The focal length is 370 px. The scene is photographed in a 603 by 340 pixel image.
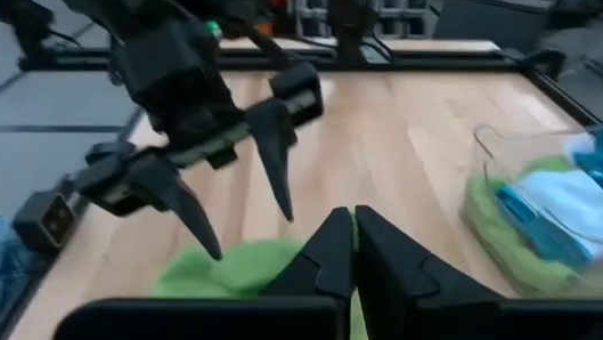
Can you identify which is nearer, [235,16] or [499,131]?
[235,16]

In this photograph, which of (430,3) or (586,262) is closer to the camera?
(586,262)

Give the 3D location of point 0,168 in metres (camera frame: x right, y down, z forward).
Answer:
(-1.369, -0.008, 1.712)

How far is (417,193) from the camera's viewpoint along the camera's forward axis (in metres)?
0.46

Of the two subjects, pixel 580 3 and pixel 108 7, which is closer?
pixel 108 7

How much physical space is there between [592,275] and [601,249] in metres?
0.03

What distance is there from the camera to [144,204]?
0.982 ft

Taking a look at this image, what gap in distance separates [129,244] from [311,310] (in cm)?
41.0

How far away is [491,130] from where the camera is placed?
0.57 metres

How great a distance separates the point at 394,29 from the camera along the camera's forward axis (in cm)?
231.6

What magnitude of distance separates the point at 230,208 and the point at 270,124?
203 millimetres

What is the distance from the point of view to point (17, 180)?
1.65 metres

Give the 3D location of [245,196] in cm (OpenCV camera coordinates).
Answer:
(-6.8, 3.2, 45.4)

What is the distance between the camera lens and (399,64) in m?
0.73

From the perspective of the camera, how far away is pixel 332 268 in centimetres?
6.8

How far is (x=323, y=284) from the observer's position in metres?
0.06

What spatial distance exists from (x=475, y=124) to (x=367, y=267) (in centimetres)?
58.0
